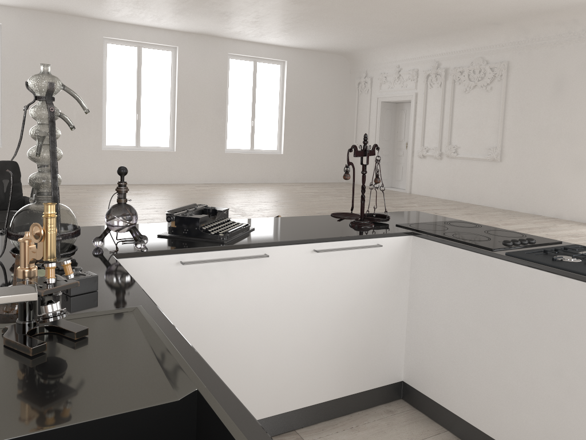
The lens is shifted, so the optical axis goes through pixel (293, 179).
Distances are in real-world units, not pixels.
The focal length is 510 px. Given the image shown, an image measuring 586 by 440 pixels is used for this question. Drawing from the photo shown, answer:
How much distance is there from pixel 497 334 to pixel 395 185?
41.3 feet

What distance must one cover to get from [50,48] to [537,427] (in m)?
11.9

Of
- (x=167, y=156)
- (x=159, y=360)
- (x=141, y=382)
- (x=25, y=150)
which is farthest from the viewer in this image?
(x=167, y=156)

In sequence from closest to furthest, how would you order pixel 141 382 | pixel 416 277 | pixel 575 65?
pixel 141 382 < pixel 416 277 < pixel 575 65

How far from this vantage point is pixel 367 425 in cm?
238

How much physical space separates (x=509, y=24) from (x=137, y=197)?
8.25 m

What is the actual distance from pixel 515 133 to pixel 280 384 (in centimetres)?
964

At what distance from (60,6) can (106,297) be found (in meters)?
10.9

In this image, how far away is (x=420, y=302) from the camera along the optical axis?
98.8 inches

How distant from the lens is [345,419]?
2.43 meters

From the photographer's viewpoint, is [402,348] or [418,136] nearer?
[402,348]

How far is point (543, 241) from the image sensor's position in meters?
2.41

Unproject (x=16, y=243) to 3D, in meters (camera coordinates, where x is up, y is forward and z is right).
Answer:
(-0.21, 1.64, -0.90)

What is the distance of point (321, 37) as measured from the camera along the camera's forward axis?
496 inches

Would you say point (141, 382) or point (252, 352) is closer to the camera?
point (141, 382)

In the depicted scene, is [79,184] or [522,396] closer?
[522,396]

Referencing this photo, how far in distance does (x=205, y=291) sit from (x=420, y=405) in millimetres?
1296

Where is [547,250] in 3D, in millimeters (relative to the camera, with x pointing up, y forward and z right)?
(-304, 2178, 1095)

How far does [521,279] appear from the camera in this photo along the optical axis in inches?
79.7

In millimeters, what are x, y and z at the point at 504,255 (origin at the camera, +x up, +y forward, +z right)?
(-316, 2094, 875)

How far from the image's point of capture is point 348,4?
941 centimetres

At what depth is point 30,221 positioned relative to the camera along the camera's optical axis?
5.33 feet

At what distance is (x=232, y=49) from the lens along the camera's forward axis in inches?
527
